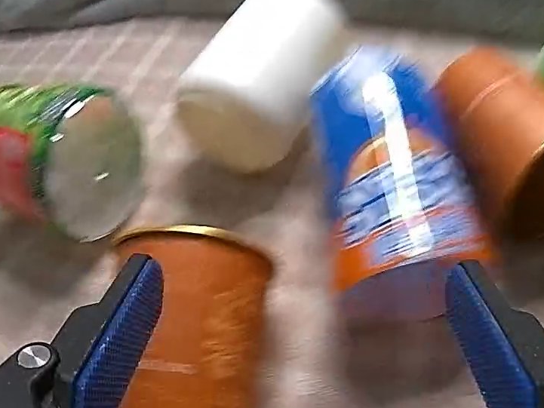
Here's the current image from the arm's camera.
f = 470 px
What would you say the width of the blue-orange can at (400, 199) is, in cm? 5.7 cm
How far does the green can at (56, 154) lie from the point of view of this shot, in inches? 7.8 in
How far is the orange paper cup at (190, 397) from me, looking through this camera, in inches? 5.4 in
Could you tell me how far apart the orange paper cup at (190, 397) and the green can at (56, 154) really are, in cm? 12.8 cm
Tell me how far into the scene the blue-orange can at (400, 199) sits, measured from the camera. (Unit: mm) 165 mm
